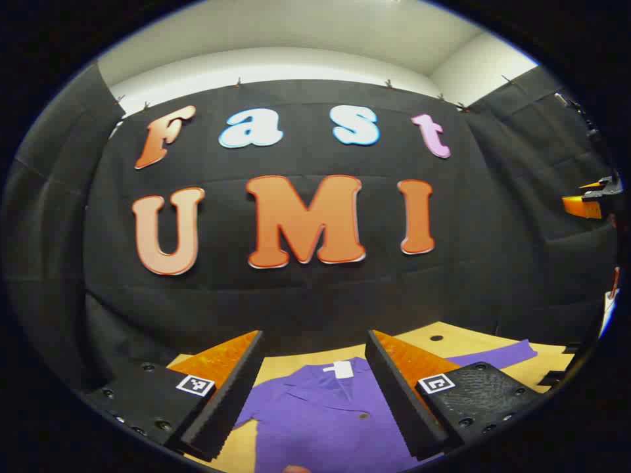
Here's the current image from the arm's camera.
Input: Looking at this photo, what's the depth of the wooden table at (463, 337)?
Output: Close to 0.577 m.
